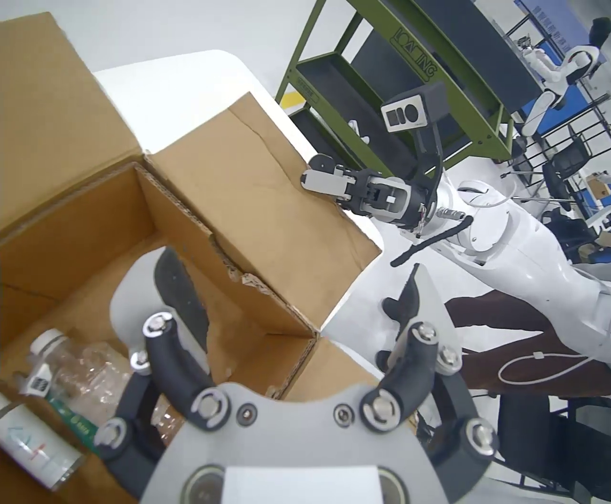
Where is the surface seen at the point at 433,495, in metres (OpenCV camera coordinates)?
(0.030, 0.053, 0.045)

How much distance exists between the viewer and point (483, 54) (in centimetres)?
82.4

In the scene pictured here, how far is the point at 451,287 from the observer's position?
5.150 feet

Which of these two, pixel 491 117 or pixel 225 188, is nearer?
pixel 225 188

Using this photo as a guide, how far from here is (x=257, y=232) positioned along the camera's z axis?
0.742 feet

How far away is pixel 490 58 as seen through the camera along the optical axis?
819 millimetres

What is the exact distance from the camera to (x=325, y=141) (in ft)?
4.28

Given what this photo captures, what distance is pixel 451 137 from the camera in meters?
1.00

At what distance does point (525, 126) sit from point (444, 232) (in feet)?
12.18

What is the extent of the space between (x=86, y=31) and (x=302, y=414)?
6.050 feet

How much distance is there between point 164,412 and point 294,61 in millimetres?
1061

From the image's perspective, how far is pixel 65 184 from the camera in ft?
0.54

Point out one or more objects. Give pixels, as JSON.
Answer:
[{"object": "clear bottle", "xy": [87, 372]}, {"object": "white-labelled bottle", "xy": [33, 449]}]

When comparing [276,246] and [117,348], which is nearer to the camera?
[276,246]

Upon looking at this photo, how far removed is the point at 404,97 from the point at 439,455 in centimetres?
28.2

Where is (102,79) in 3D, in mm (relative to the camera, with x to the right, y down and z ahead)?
(-332, -296, 354)

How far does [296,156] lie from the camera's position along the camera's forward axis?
25.7cm

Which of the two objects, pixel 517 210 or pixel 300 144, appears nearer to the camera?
pixel 517 210
